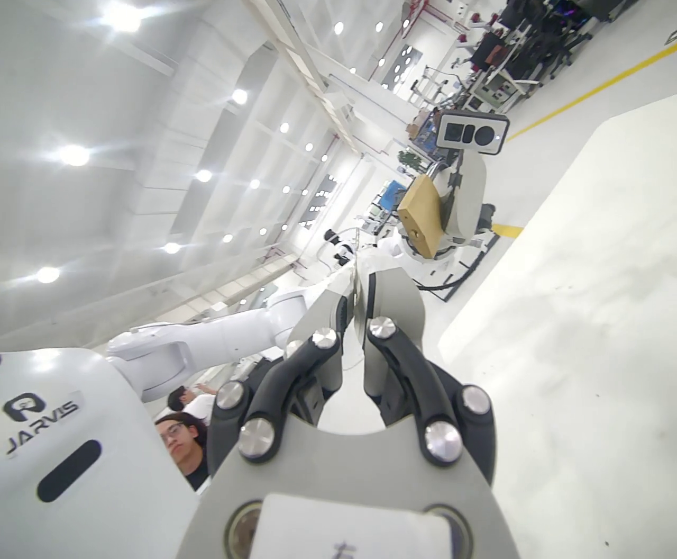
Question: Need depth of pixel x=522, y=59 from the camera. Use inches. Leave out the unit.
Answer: 140.9

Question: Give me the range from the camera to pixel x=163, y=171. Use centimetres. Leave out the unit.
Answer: 328.6

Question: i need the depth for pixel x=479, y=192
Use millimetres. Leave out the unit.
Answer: 183

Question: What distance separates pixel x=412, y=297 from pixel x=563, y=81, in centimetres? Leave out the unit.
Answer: 448.1

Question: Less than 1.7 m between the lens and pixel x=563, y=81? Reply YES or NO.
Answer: NO

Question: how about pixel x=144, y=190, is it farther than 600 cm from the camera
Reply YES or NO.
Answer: NO

